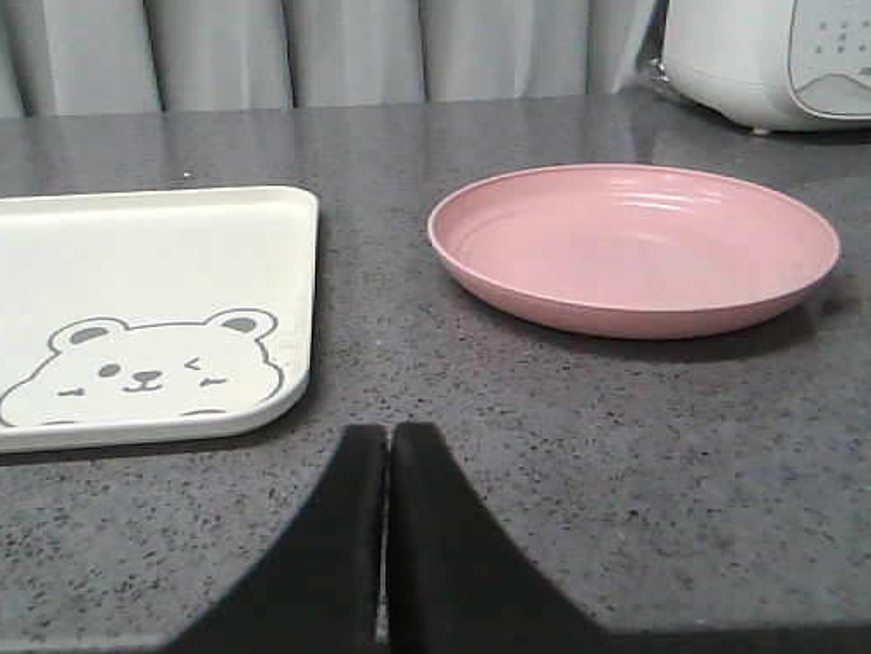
Measured only along the gripper's pointing direction, how far away from the fingertips is the pink plate at (632, 248)? Tell me briefly.
Answer: Looks like 33.3 centimeters.
Measured only along the gripper's pointing direction, how far away from the fingertips is the tray at (66, 303)? Tell me briefly.
Answer: Looks like 29.7 centimeters.
Lateral offset, tool tip to the pink plate at (632, 248)? Tell me briefly.
Answer: 13.5 centimeters to the right, approximately.
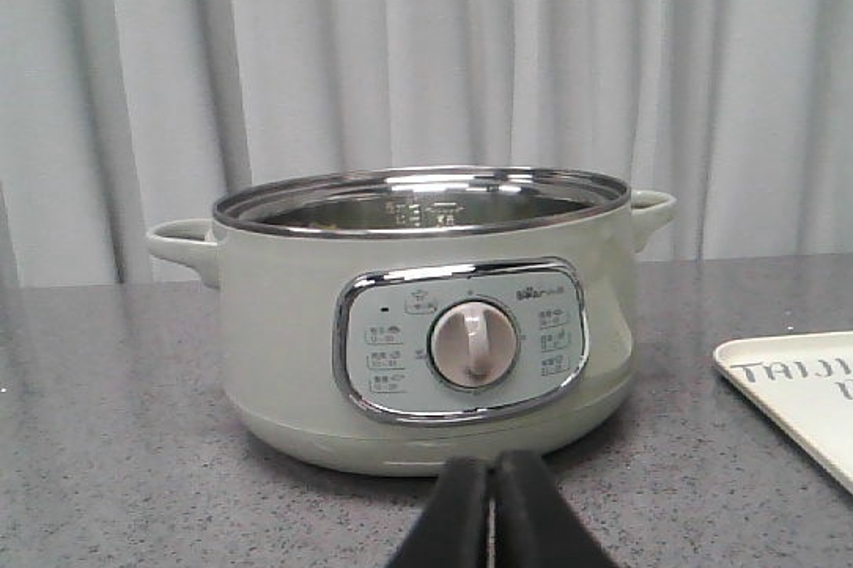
Measured only along the gripper's pointing direction, how far away from the fingertips is the pot at (433, 320)? Tell me briefly.
Answer: Looks like 21.7 centimeters.
Lateral offset, tool tip to the pot at (433, 320)? Tell me briefly.
Answer: 1.9 centimeters to the left, approximately.
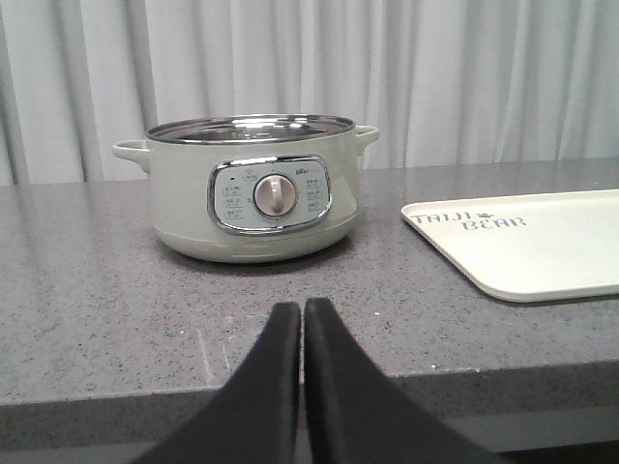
Measured only along the gripper's pointing direction, how far away from the fingertips is the pot at (253, 208)? Tell me briefly.
Answer: Looks like 31.5 centimeters.
Lateral offset, tool tip to the pot at (253, 208)? Tell me briefly.
Answer: 3.6 centimeters to the left, approximately.
